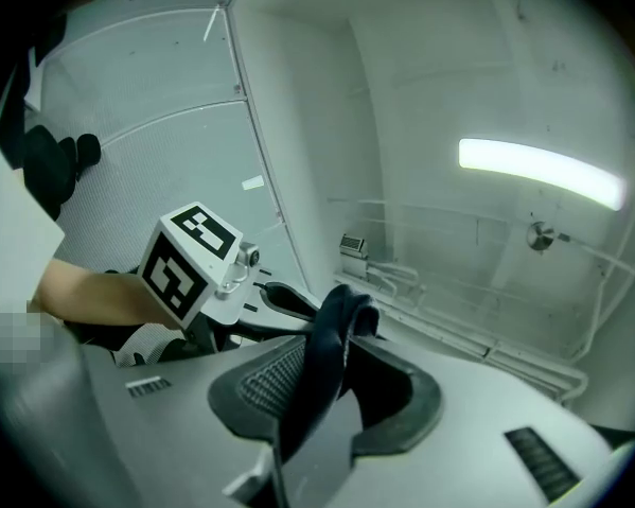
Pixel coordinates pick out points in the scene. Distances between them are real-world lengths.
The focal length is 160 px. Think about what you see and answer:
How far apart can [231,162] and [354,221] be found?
1.67m

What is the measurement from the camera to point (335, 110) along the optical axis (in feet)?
4.78

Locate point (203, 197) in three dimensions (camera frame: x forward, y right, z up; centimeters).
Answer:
(105.9, -87.7, 43.3)

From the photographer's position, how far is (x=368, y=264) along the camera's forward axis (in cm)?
217.7

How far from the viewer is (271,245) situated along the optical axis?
1575mm

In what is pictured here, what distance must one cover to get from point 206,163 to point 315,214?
1.18 m

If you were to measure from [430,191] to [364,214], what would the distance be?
95.6cm

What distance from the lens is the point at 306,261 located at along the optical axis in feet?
6.28

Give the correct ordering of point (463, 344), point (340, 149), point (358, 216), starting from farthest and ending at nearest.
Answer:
point (358, 216)
point (340, 149)
point (463, 344)

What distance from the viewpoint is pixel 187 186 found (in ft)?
3.14

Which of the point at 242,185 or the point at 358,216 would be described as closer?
the point at 242,185

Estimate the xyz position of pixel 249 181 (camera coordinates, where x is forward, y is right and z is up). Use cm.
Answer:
(127.0, -58.5, 62.0)

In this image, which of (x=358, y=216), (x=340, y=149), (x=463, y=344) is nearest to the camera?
(x=463, y=344)

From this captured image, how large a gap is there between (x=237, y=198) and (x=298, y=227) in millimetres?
682

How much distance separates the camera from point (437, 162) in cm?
132.1

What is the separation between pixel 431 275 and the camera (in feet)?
6.17

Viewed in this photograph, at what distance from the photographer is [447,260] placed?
166.2 cm

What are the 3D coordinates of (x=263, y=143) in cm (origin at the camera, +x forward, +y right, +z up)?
(121.9, -47.7, 96.2)

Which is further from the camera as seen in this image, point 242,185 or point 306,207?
point 306,207

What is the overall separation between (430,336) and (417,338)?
17.5cm

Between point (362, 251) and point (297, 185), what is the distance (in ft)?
3.85

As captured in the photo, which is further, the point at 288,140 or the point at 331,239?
the point at 331,239

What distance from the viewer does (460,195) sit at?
1.28 metres
